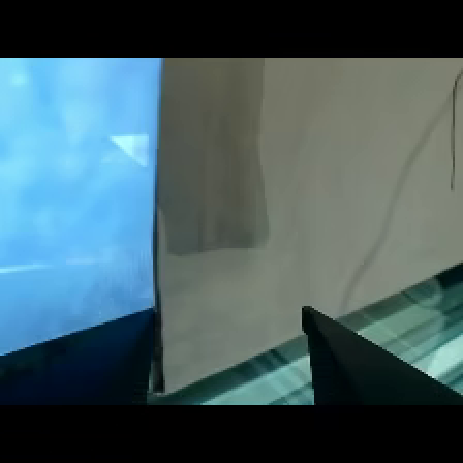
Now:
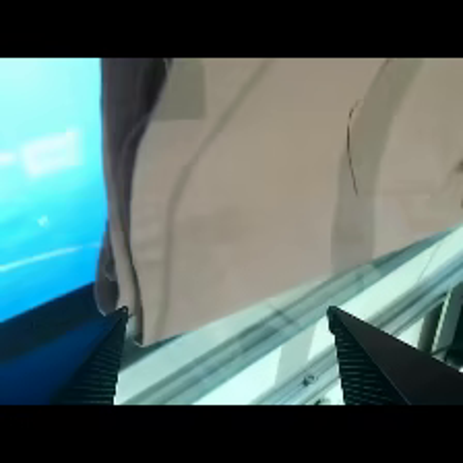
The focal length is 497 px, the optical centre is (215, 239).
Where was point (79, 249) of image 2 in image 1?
moved
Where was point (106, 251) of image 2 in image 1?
moved
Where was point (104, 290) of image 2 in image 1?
moved
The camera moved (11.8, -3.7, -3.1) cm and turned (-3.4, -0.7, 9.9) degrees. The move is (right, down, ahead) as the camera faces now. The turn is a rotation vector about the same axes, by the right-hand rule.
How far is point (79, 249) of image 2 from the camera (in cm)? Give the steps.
In image 1: it moved, so can't triangulate
Depth ≈ 23.8 cm
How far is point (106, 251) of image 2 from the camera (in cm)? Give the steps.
In image 1: it moved, so can't triangulate
Depth ≈ 24.9 cm
